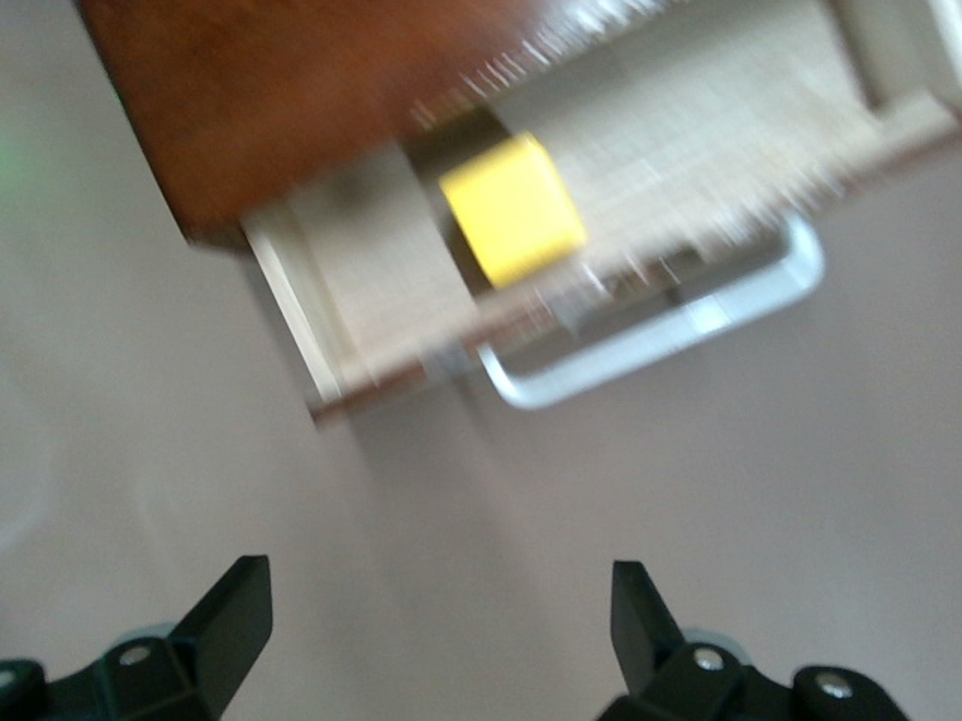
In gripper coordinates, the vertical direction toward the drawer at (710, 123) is up.
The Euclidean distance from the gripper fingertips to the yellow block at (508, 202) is 179 millimetres.
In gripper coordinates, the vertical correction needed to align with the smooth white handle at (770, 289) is 81 millimetres up.
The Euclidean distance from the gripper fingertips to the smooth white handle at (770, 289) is 191 millimetres.
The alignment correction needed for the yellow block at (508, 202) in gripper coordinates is 23 millimetres right and 123 millimetres up.
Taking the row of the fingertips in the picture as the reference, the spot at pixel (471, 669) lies below it.
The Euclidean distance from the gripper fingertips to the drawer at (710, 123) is 268 millimetres.
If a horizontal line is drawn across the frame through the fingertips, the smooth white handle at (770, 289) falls above it.
